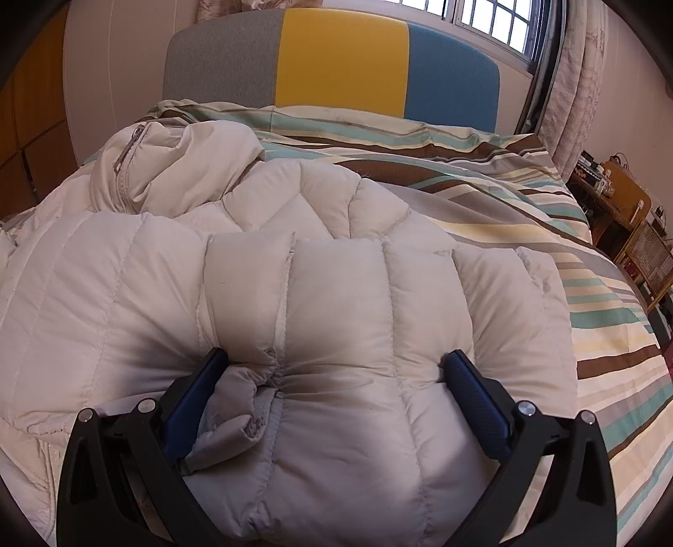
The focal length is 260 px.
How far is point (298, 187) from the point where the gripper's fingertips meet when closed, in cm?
10.6

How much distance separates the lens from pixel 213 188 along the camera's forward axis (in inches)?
5.90

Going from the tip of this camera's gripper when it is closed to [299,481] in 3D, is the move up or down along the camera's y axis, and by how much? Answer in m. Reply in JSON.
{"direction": "down", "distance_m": 0.024}

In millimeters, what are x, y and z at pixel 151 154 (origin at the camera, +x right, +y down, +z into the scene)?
(-119, -83, 121)

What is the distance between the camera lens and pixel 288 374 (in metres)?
0.09

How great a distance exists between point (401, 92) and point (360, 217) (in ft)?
2.28

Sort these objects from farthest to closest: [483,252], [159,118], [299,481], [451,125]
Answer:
[451,125] > [159,118] > [483,252] > [299,481]

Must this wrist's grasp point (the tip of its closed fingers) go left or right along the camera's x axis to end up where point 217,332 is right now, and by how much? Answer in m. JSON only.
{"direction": "left", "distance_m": 0.052}

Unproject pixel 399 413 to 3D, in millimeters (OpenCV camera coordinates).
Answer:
(22, 45, 79)

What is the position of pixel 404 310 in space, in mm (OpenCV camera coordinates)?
(28, 11, 103)

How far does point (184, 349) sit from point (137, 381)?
0.087 feet

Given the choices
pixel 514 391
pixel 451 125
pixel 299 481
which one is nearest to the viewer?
pixel 299 481

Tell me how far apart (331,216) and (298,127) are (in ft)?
1.78

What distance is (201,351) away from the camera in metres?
0.10

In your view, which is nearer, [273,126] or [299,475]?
[299,475]

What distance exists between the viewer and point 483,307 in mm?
113

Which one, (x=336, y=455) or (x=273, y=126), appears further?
(x=273, y=126)

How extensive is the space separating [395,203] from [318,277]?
0.09 meters

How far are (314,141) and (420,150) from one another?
0.908ft

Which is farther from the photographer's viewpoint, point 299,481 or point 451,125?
point 451,125

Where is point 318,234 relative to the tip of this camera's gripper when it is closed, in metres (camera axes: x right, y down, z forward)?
(-0.011, -0.063, 0.015)

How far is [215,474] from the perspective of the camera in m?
0.06

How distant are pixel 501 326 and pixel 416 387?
53mm

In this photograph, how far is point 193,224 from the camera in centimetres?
13.8

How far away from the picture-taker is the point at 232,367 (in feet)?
0.31

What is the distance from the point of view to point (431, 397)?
0.09 m

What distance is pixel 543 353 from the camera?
92mm
